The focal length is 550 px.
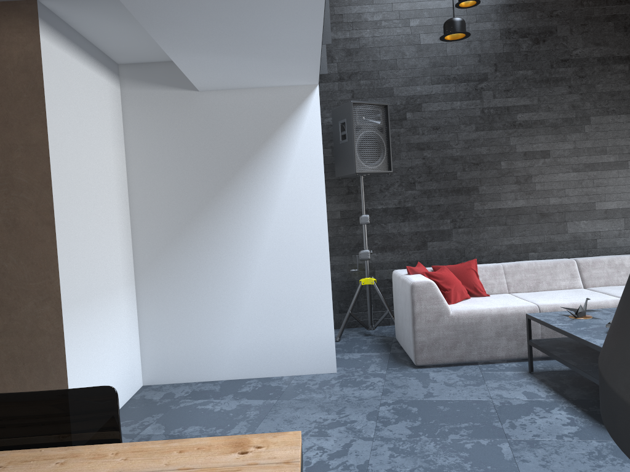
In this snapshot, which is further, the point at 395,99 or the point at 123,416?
the point at 395,99

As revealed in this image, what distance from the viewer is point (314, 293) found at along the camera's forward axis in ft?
13.9

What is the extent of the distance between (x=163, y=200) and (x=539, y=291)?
333 cm

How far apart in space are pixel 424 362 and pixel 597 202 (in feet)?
10.0

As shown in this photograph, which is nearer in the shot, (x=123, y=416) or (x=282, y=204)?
(x=123, y=416)

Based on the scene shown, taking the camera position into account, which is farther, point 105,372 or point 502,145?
point 502,145

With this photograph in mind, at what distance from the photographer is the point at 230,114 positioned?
419 cm

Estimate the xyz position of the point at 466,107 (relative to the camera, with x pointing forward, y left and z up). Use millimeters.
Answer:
(5817, -1617, 1356)

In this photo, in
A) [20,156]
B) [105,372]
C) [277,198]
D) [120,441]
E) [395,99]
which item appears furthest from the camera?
[395,99]

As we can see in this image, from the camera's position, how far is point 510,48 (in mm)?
5802

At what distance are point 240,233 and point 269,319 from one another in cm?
71

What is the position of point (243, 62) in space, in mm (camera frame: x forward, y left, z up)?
(3497, 459, 1103)

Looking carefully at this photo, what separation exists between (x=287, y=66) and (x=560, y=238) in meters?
3.79

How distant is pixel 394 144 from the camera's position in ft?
19.1

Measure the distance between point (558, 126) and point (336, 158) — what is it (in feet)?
8.05

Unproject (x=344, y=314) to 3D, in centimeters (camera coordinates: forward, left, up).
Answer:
(588, -31, -86)

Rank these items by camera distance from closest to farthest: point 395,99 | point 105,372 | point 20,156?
point 20,156, point 105,372, point 395,99

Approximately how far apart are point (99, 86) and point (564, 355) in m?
3.58

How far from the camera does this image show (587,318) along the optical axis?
3.66m

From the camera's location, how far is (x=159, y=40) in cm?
297

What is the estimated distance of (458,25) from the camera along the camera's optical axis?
3729mm

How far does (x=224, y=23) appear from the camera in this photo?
278 centimetres

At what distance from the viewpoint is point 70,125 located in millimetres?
3235
